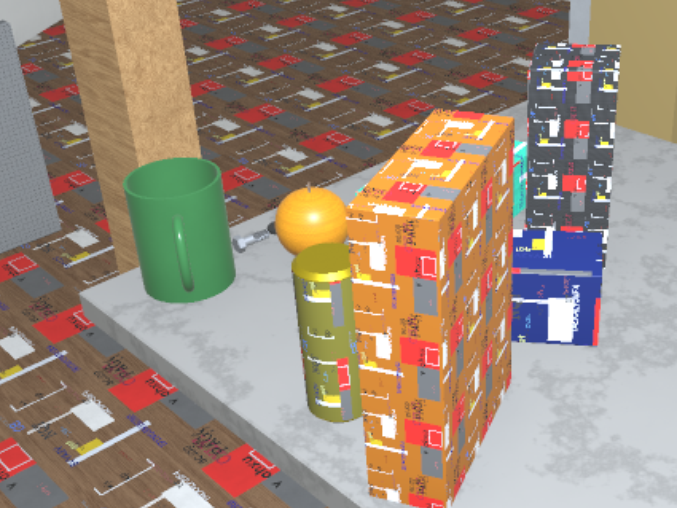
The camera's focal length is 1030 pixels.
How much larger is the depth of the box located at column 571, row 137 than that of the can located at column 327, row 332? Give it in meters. 0.156
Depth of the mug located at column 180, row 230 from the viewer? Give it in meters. 0.897
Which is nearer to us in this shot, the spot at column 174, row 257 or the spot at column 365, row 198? spot at column 365, row 198
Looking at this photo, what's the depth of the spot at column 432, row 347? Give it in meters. 0.630
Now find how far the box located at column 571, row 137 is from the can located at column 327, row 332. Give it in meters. 0.308
